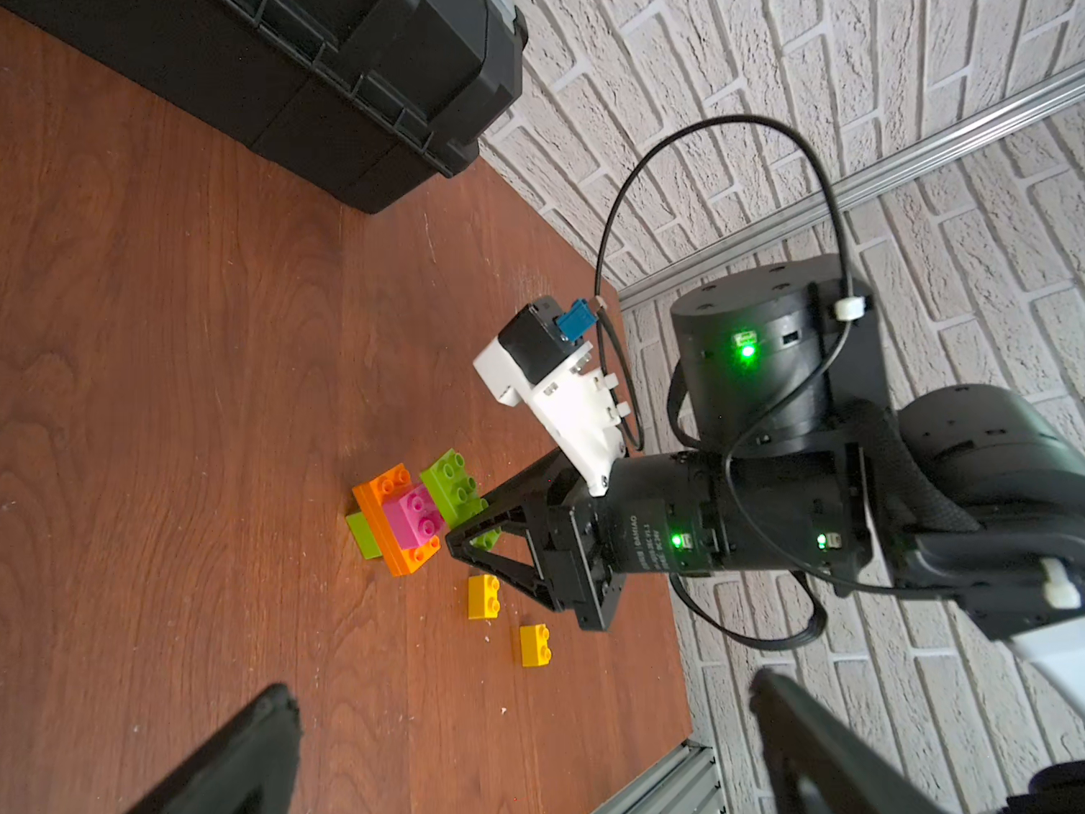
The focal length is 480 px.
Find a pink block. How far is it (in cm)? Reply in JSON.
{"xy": [410, 512], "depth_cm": 31.7}
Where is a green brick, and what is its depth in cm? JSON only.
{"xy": [357, 522], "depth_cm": 33.4}
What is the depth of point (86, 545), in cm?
22.7
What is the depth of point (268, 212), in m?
0.354
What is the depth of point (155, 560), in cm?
24.6
